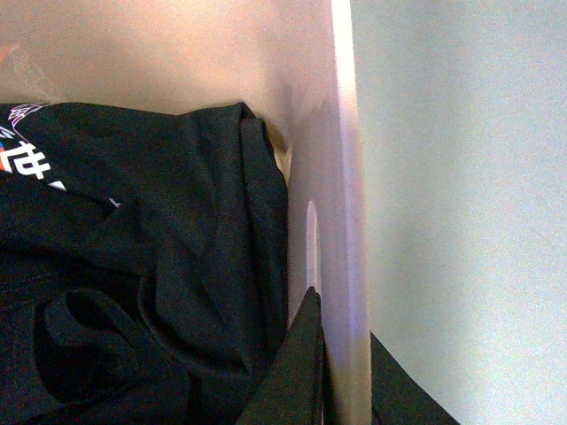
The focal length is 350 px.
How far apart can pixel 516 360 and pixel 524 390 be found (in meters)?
0.021

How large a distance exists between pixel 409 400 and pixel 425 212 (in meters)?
0.261

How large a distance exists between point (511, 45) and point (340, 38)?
1.180 feet

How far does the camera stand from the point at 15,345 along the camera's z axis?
18.3 cm

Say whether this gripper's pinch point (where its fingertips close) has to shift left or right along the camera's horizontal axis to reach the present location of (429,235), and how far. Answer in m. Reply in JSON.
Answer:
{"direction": "right", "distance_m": 0.114}

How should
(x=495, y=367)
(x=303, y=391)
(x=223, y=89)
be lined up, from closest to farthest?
(x=303, y=391)
(x=223, y=89)
(x=495, y=367)

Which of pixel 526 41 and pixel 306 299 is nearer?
pixel 306 299

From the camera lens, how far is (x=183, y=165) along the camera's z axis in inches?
7.79

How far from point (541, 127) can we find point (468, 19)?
124 mm

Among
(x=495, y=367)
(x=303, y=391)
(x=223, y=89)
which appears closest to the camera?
(x=303, y=391)

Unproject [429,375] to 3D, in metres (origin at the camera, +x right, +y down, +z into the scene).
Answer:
(0.113, 0.124, 0.272)

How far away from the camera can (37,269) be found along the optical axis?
205 millimetres

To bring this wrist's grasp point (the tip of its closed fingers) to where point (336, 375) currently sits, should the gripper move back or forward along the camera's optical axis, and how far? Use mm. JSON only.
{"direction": "back", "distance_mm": 30}

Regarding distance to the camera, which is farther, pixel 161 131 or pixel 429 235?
pixel 429 235

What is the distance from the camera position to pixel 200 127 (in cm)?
19.9

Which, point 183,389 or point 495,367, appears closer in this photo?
point 183,389

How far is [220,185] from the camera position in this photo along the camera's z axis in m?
0.187

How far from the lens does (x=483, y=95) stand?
0.322m

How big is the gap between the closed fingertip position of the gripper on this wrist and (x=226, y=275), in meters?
0.087

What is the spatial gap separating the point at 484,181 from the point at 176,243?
0.264 meters

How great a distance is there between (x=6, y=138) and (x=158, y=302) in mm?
137

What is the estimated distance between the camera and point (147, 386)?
0.196 m

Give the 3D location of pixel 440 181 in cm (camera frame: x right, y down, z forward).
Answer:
(13.6, -3.0, 30.6)

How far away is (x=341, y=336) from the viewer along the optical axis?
0.068 meters

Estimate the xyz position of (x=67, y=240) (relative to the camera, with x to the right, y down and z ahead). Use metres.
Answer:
(-0.127, 0.014, 0.206)

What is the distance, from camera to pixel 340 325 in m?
0.068

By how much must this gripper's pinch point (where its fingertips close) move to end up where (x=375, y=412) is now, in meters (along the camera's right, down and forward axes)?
(0.008, 0.011, -0.041)
